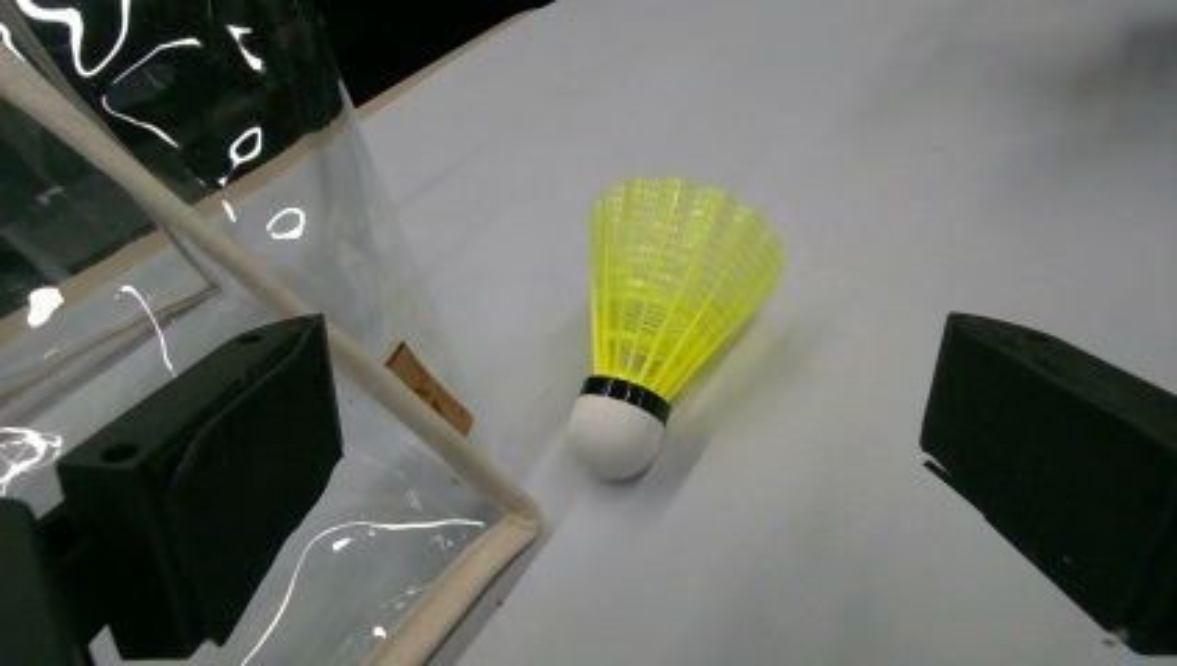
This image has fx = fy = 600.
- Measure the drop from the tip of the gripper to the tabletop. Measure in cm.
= 6.4
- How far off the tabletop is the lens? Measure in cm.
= 14.5
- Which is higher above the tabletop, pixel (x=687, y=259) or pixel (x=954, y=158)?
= pixel (x=687, y=259)
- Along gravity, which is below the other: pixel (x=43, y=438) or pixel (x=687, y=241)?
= pixel (x=43, y=438)
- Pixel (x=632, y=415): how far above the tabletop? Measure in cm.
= 2.1
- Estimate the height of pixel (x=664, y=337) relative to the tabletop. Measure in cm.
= 3.0
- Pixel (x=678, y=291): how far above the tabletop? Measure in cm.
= 3.7
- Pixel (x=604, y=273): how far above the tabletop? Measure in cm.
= 4.1
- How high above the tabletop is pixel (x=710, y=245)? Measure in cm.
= 4.4
